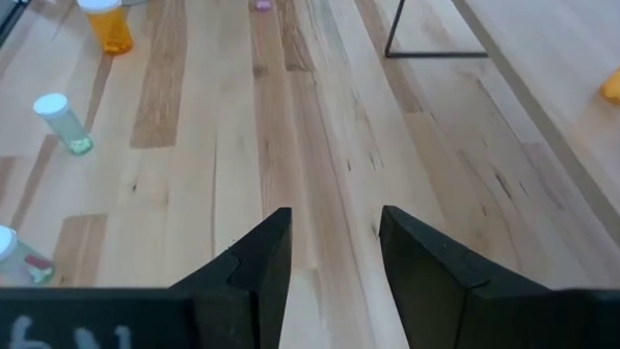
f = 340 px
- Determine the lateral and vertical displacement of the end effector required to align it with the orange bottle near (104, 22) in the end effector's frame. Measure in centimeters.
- left: 25.2 centimeters, then up: 7.4 centimeters
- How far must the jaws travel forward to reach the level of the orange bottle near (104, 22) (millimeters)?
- about 338 millimeters
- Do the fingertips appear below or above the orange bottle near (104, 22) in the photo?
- below
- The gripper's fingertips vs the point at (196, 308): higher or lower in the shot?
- higher
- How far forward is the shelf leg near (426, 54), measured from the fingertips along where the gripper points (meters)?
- about 0.415 meters
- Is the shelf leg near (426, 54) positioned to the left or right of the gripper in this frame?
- right
